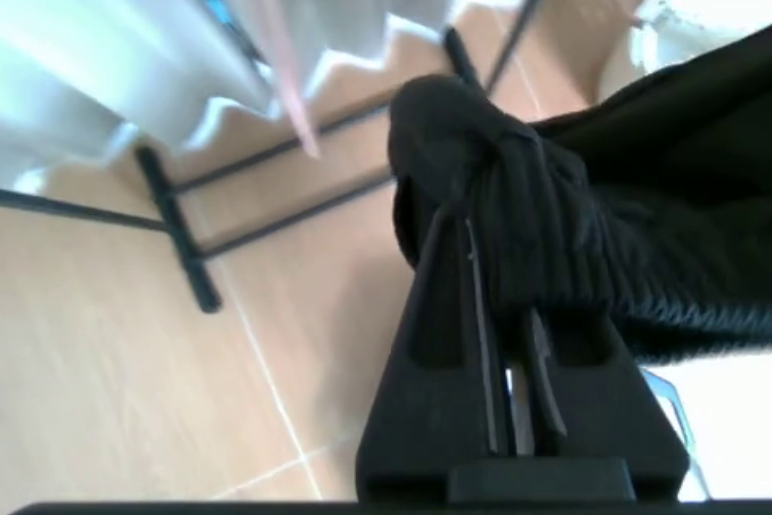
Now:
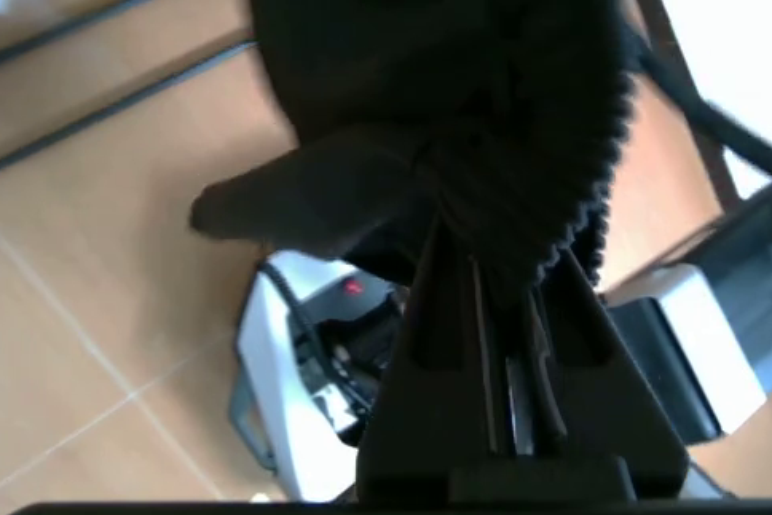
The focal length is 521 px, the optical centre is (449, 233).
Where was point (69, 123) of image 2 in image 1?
[303, 210]
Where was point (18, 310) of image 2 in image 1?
[234, 360]
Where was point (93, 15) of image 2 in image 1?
[337, 124]
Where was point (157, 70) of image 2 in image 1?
[377, 172]
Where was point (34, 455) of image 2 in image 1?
[219, 491]
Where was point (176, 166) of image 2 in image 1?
[377, 255]
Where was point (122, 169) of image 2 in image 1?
[334, 253]
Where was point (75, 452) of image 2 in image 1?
[249, 497]
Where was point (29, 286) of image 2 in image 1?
[246, 341]
